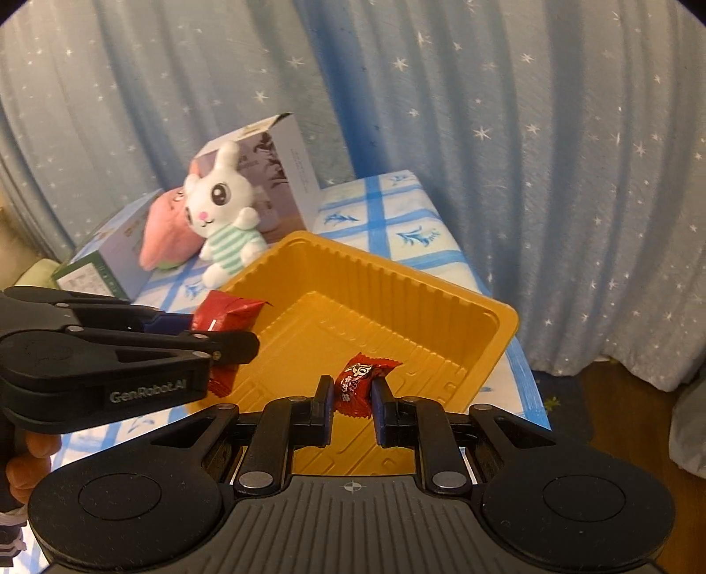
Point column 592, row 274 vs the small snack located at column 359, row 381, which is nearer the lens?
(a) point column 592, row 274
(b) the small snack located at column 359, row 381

b

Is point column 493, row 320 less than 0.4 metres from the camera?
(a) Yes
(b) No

a

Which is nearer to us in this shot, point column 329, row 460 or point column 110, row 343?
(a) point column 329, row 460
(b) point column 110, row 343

b

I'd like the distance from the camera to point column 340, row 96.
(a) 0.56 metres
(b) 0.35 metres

a

